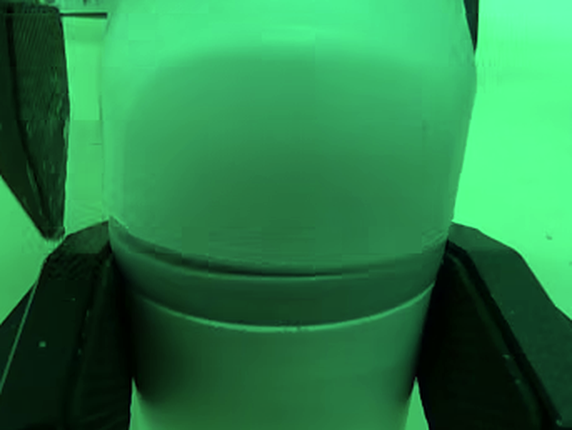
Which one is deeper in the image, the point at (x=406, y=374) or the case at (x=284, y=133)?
the point at (x=406, y=374)
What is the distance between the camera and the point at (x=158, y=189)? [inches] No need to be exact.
3 in
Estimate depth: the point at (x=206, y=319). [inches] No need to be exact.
3 in
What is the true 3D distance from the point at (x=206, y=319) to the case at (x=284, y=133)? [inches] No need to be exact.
1 in
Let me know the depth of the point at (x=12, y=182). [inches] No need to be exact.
5 in
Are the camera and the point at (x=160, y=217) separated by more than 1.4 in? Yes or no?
yes
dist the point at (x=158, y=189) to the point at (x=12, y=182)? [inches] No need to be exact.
3 in
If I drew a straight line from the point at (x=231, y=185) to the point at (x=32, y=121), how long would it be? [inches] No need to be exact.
3 in
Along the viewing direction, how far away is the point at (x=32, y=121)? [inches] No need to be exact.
5 in
